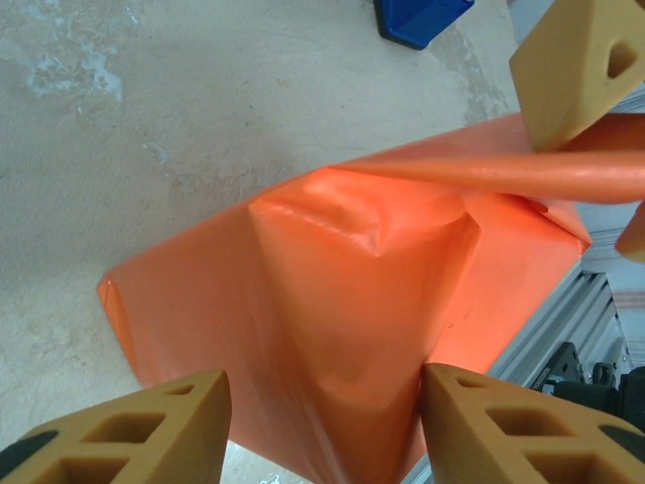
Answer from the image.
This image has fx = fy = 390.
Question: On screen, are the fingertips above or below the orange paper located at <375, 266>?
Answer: below

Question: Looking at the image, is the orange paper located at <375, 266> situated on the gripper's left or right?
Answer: right

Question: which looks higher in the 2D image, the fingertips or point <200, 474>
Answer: the fingertips

